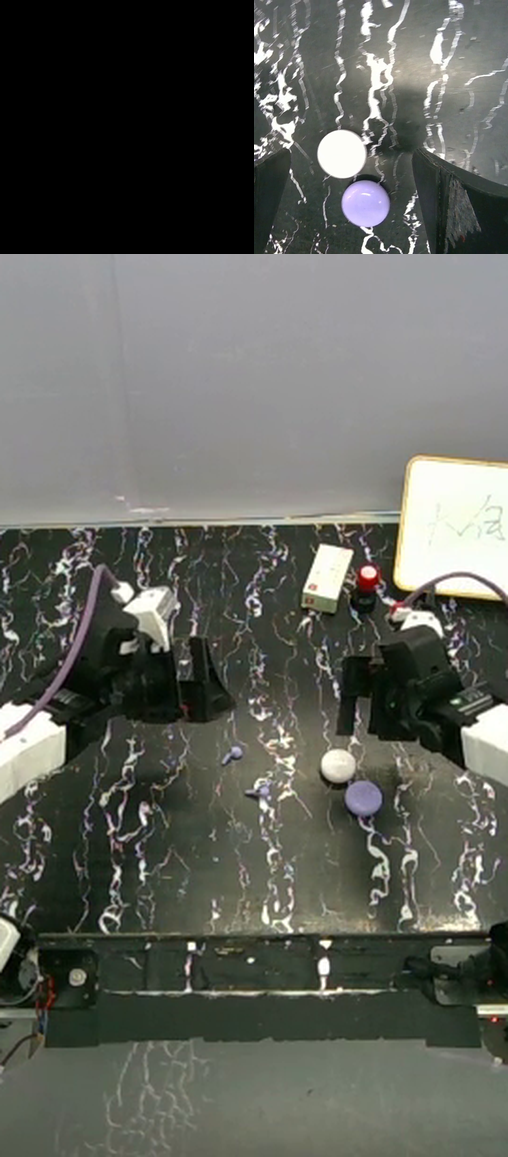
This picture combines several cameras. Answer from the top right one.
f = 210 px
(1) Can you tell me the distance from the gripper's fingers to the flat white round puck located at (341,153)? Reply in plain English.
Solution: Around 0.059 metres to the flat white round puck located at (341,153).
